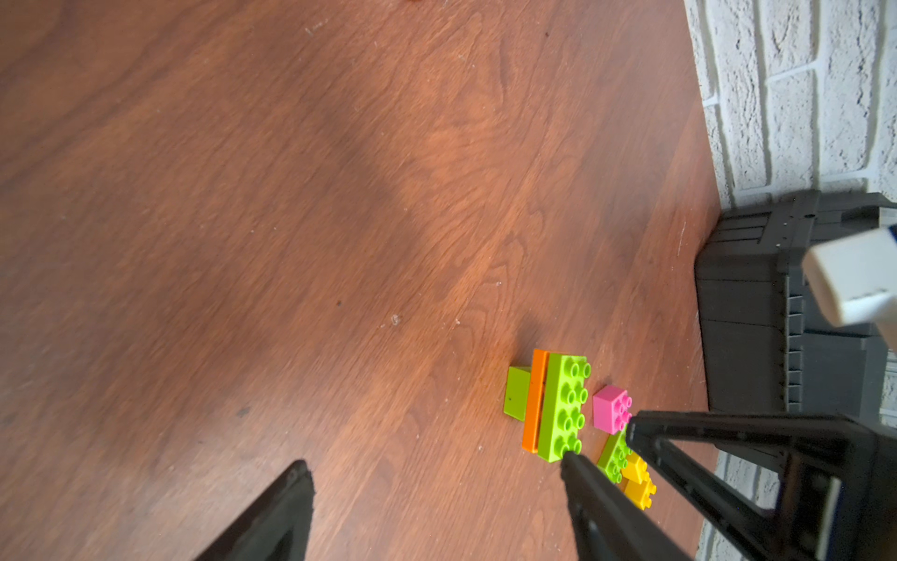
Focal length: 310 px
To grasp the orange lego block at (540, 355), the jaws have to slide right.
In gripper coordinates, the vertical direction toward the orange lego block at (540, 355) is down.
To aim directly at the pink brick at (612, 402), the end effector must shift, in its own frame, down.
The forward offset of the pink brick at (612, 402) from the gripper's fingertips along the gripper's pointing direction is 155 mm.
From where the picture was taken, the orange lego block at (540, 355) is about 213 mm away.
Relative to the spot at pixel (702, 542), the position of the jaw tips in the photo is higher.
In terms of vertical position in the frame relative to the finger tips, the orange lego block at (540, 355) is further up.
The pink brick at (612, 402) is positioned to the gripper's right.
